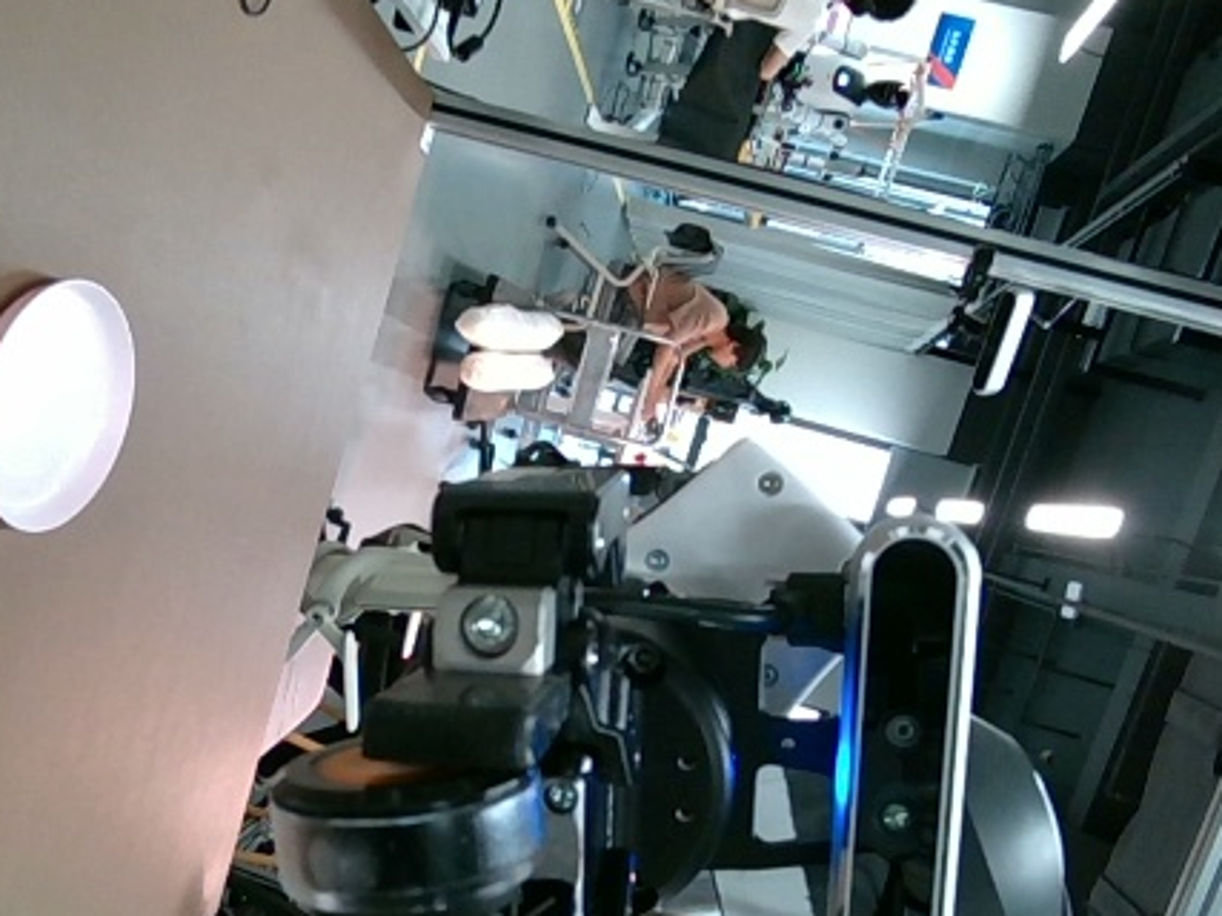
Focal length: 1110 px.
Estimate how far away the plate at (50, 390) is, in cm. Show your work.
Real size ≈ 19.0 cm
Edge pixels: (48, 284), (48, 528)
Size in pixels = 528 − 284 = 244 px
Depth = focal length × real size ÷ size in pixels = 1110 × 19.0 ÷ 244 = 86.4 cm
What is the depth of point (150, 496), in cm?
103.6
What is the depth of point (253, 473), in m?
1.26
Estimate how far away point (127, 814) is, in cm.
120.4
